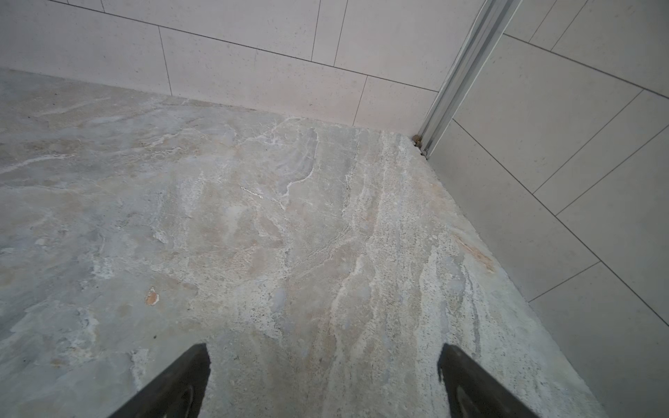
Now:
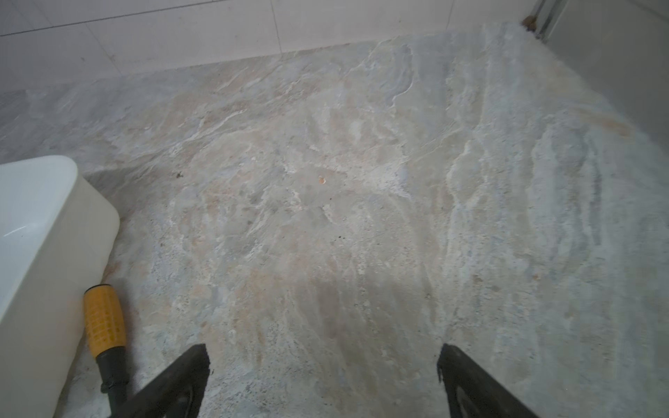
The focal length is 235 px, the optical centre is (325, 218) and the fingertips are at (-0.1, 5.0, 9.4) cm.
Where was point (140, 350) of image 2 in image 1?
out of view
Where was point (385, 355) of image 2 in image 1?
out of view
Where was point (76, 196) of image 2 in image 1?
out of view
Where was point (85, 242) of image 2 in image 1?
out of view
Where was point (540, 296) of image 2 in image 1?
out of view
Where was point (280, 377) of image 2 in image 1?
out of view
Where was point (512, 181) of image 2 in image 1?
[401, 318]
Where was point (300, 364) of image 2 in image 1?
out of view
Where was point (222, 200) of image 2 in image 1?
out of view
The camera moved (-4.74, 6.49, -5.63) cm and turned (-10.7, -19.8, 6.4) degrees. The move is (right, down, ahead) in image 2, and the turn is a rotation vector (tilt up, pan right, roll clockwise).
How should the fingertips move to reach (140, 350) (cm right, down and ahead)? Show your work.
Match in image 1: out of view, so can't triangulate
Estimated depth ≈ 18.4 cm
Right of the camera ≈ -14.6 cm
Down from the camera ≈ 9.7 cm
From the fingertips = (right, down, depth) − fingertips = (-14.6, 9.7, 18.4) − (-0.1, 5.0, 9.4) = (-14.5, 4.7, 9.0) cm
Between the fingers? no
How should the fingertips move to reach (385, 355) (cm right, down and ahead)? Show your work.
Match in image 1: out of view, so can't triangulate
Estimated depth ≈ 16.3 cm
Right of the camera ≈ 4.1 cm
Down from the camera ≈ 8.9 cm
From the fingertips = (right, down, depth) − fingertips = (4.1, 8.9, 16.3) − (-0.1, 5.0, 9.4) = (4.2, 3.9, 6.9) cm
Between the fingers? no
